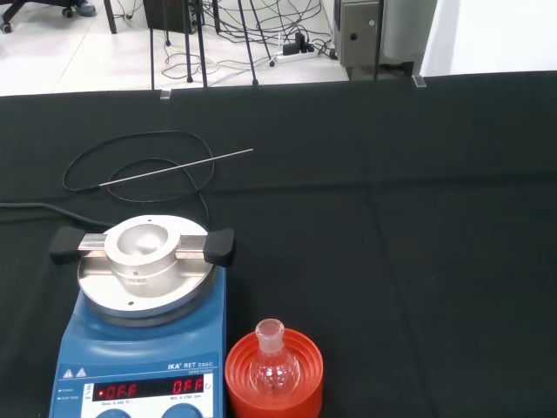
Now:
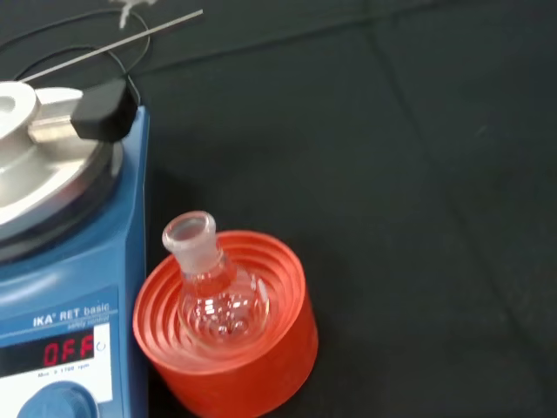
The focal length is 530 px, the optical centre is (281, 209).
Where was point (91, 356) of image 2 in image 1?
[202, 391]
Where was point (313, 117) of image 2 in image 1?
[327, 251]
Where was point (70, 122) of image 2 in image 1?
[202, 252]
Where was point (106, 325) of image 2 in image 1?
[211, 374]
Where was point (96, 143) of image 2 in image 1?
[212, 265]
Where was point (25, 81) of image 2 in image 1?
[121, 180]
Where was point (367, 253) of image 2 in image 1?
[354, 351]
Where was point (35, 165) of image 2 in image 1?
[174, 271]
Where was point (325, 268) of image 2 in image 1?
[328, 356]
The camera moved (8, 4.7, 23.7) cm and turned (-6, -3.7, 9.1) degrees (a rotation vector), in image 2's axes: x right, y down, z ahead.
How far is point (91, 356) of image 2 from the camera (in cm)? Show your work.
Same point in image 1: (202, 391)
Lens distortion: small
With the camera's turn undone = (202, 391) rotated by (6, 3.7, -9.1) degrees = (263, 337)
Disparity in x = 263 - 91 = 172 px
Pixels from centre = 263 - 281 = -18 px
Depth = (focal length * move right - pixels from centre * move ahead) / disparity = (530 * 8 - (-18) * 23.7) / 172 = (4240 - (-426.6)) / 172 = 4666.6 / 172 = 27.1 cm
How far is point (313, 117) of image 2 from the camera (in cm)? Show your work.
Same point in image 1: (327, 251)
Lens distortion: small
With the camera's turn undone = (327, 251) rotated by (6, 3.7, -9.1) degrees = (363, 185)
Disparity in y = 185 - 117 = 68 px
Pixels from centre = 185 - 209 = -24 px
Depth = (focal length * move down - pixels from centre * move ahead) / disparity = (530 * 4.7 - (-24) * 23.7) / 68 = (2491 - (-568.8)) / 68 = 3059.8 / 68 = 45.0 cm
